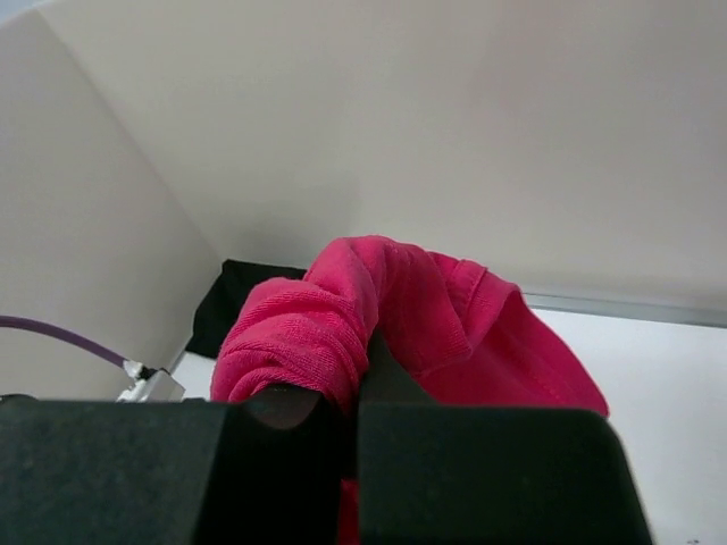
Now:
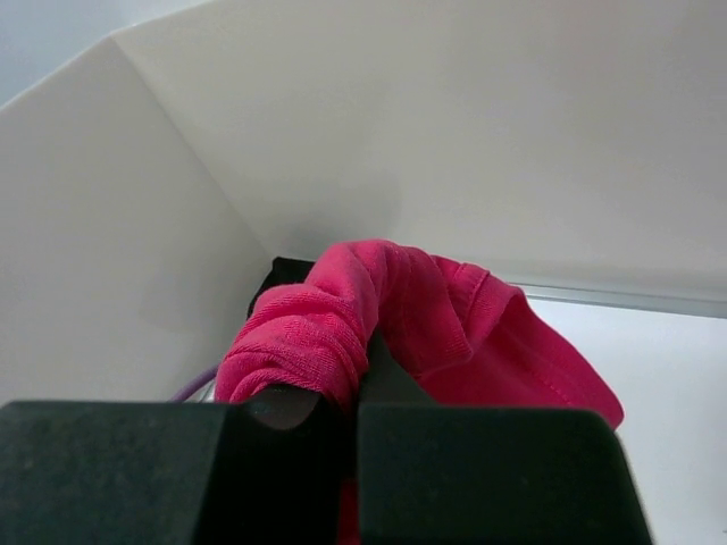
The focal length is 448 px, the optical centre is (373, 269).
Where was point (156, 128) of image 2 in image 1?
[90, 114]
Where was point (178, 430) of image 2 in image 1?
on the gripper
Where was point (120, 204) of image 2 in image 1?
[46, 197]
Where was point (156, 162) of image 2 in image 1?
[90, 152]
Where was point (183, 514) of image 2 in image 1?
on the gripper
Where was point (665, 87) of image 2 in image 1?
[634, 88]
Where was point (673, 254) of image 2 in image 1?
[634, 260]
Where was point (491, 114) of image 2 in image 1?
[457, 110]
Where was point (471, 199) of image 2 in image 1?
[434, 200]
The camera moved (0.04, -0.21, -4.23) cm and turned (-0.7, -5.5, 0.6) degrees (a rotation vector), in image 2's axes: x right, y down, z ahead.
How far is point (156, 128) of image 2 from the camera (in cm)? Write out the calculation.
Same point in image 1: (90, 114)
Lens distortion: small
Without the rotation = (90, 114) rotated by (0.7, 5.5, -0.6) degrees = (144, 119)
Disparity in x = 144 − 156 = -12 px
Pixels from centre = 144 − 373 = -229 px
Depth = (focal length × move right − pixels from centre × move ahead) / disparity = (448 × 0.04 − (-229) × (-4.23)) / (-12) = (17.92 − 968.67) / (-12) = -950.75 / (-12) = 79.2 cm
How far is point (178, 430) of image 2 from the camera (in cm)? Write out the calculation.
Same point in image 1: it moves with the camera, so can't triangulate
Estimated depth ≈ 3.3 cm
